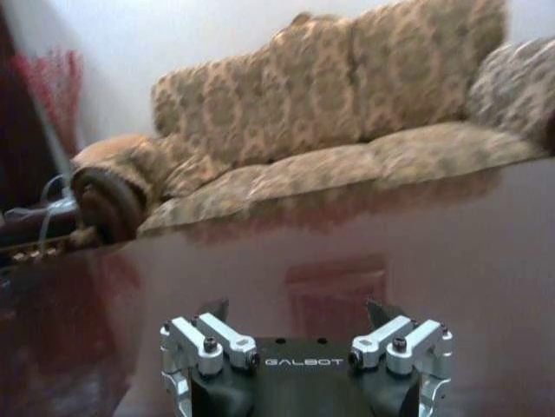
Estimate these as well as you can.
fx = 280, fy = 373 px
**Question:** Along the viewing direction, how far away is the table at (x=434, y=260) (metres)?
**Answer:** 0.423 m

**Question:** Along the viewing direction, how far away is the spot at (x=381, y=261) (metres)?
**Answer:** 0.455 m

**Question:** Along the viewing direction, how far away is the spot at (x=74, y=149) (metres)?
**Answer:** 2.114 m

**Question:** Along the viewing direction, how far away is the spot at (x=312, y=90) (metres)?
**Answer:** 1.592 m

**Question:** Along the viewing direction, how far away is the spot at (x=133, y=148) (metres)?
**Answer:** 1.425 m

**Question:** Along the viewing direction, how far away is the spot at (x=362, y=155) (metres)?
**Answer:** 1.285 m

